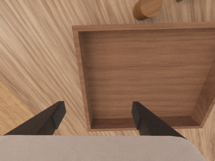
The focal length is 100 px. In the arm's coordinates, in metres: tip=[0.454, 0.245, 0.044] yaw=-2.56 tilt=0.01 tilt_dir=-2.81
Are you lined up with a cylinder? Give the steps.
Cylinder: pixel (146, 9)
Spot straight below the gripper: (101, 79)
Error right in the picture ≈ 0.059 m
Error up in the picture ≈ 0.112 m
Picture right, in the arm's axes = (cos(yaw), sin(yaw)) = (cos(-2.56), sin(-2.56)) = (-0.836, -0.549)
Picture up, in the arm's axes = (-sin(yaw), cos(yaw)) = (0.549, -0.836)
Move = error right · picture right + error up · picture up = 0.059 · (-0.836, -0.549) + 0.112 · (0.549, -0.836) = (0.012, -0.126) m
Target = tip + move = (0.454, 0.245) + (0.012, -0.126) = (0.466, 0.119) m
Length of the move = √(0.012² + (-0.126)²) = 0.127 m
Lined up (within 0.02 m)? 0.127 ≥ 0.02, so no
